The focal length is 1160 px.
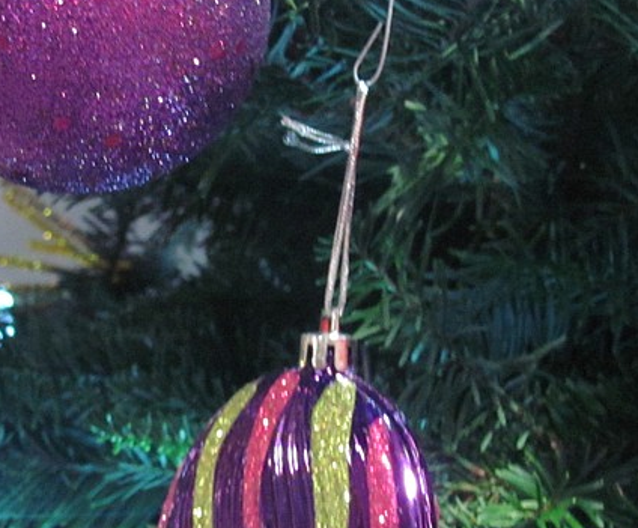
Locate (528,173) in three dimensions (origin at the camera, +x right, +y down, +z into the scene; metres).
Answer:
(0.08, -0.03, 0.44)

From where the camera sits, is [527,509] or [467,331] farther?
[467,331]

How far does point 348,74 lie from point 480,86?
6 cm

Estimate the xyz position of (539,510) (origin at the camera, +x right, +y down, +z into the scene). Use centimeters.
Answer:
(7, 8, 37)

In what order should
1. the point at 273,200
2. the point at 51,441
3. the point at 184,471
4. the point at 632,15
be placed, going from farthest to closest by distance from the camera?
1. the point at 273,200
2. the point at 51,441
3. the point at 632,15
4. the point at 184,471

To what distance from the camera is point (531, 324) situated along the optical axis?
0.47 metres

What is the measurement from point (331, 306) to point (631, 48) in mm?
138

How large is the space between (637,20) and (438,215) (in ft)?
0.52

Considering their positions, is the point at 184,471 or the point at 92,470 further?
the point at 92,470

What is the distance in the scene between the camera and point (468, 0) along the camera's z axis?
0.40 metres

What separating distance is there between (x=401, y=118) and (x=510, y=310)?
0.10 m

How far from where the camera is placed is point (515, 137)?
1.35 feet

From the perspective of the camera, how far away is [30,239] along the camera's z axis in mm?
832

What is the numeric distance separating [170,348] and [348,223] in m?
0.17

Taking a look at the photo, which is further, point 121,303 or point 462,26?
point 121,303

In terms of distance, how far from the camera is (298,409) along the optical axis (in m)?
0.33

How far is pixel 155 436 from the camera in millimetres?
449

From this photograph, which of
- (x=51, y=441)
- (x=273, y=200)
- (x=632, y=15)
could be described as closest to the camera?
(x=632, y=15)

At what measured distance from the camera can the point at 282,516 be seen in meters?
0.31

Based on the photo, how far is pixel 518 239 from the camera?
0.45 meters

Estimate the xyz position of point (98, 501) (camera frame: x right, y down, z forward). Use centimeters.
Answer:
(-9, 10, 48)

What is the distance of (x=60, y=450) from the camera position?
1.63 feet

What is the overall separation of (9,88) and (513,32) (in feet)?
0.58
